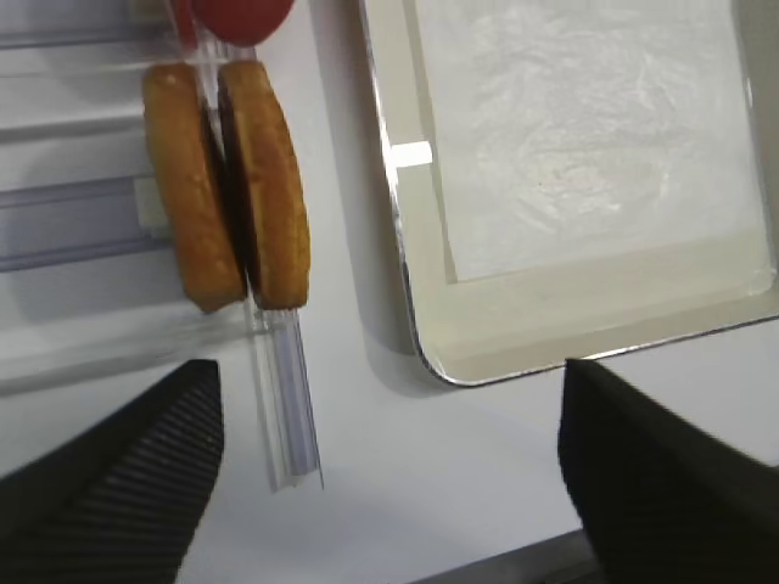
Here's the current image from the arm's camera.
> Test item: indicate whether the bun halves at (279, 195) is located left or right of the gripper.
Left.
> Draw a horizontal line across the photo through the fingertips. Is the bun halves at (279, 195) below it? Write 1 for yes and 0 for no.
0.
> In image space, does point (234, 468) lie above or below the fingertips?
Below.
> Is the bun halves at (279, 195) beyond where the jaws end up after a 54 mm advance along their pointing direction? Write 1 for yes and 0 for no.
1
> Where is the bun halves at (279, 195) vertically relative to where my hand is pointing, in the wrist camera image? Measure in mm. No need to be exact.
19 mm up.
